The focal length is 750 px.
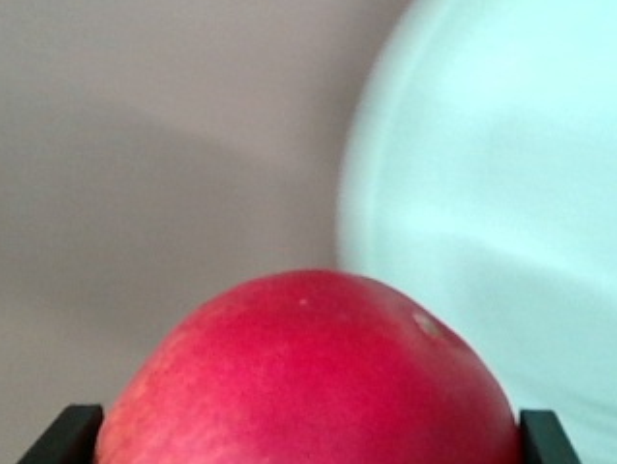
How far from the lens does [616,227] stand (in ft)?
0.77

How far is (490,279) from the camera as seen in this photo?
0.24 m

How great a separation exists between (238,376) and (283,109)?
4.99 inches

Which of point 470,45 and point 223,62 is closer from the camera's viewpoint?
point 470,45

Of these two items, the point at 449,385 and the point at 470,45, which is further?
the point at 470,45

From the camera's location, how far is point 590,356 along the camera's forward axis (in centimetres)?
24.8

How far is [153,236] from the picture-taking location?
0.856 feet

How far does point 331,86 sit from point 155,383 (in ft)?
0.41

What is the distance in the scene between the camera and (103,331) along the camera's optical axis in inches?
10.82

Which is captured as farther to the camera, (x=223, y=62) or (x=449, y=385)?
(x=223, y=62)

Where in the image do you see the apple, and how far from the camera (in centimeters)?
(308, 455), 12.2 centimeters

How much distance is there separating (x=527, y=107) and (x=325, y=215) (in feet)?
0.24

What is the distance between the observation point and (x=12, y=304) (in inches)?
10.93

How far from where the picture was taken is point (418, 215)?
0.24 meters

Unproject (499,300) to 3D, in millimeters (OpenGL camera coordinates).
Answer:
(63, -22, -246)

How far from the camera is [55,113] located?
25.3 cm

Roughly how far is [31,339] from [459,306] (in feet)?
0.50

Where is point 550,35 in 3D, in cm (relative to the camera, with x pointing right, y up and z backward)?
(7.3, 5.9, -21.7)
